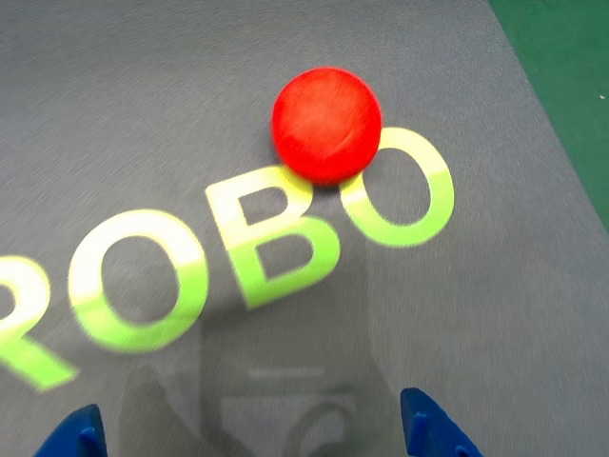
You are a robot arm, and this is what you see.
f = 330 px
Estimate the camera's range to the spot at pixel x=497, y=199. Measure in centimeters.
15.4
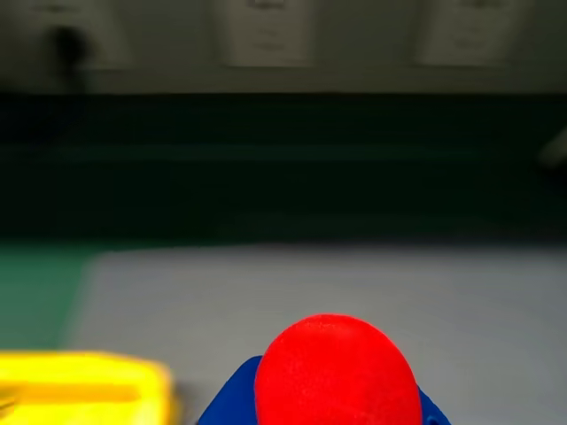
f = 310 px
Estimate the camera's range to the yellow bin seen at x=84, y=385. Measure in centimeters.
16.0
